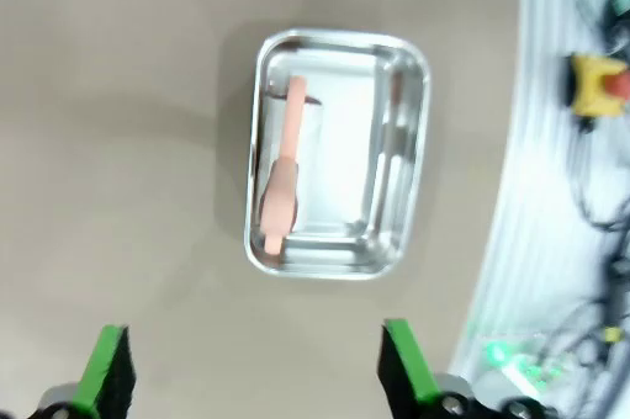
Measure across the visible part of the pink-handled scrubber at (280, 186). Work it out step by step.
True span ≈ 13.7 cm
Opposite edges: (274, 256), (290, 80)
Apparent span = √((290 − 274)² + (256 − 80)²) = 177 px
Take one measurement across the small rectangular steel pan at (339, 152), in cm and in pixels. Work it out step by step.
True span ≈ 18.7 cm
Opposite edges: (326, 277), (346, 31)
Apparent span = √((346 − 326)² + (277 − 31)²) = 247 px
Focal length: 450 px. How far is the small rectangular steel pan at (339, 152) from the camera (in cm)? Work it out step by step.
Depth = focal length × true span / apparent span = 450 × 18.7 / 247 = 34.1 cm
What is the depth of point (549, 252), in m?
0.57
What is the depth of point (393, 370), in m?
0.12
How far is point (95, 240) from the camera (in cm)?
39.4
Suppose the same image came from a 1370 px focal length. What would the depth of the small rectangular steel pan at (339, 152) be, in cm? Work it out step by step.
Depth = focal length × true span / apparent span = 1370 × 18.7 / 247 = 103.7 cm
